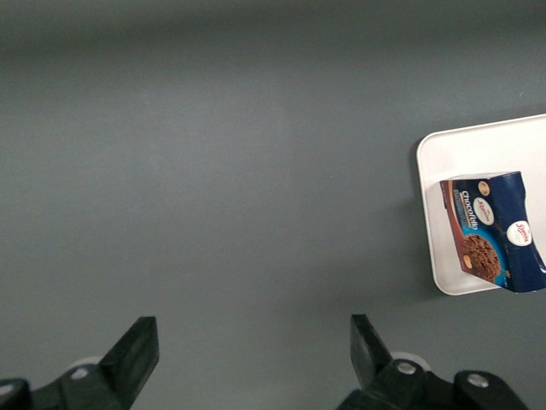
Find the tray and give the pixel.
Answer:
[444, 153]

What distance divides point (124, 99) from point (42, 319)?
14.33 inches

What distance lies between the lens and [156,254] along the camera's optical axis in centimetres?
50.8

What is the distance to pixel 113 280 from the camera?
51.0 centimetres

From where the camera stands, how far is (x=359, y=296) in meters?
0.522

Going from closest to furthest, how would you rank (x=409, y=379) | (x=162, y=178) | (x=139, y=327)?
1. (x=409, y=379)
2. (x=139, y=327)
3. (x=162, y=178)

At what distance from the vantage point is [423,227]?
20.24 inches

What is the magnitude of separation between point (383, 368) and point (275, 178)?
410 millimetres

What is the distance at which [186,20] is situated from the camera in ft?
1.606

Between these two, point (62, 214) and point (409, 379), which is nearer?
point (409, 379)

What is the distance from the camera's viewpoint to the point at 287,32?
49.0 centimetres

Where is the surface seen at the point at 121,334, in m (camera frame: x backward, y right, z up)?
(-0.514, -0.241, -0.195)

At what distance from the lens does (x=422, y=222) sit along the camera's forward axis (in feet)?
1.684

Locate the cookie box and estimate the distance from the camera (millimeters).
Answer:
[499,231], 347 millimeters

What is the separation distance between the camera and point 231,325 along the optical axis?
1.709ft

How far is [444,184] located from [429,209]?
0.151ft

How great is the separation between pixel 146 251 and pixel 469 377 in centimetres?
48.4

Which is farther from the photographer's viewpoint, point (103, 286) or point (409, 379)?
point (103, 286)

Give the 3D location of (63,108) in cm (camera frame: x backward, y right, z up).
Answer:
(-49.2, -31.7, 15.0)
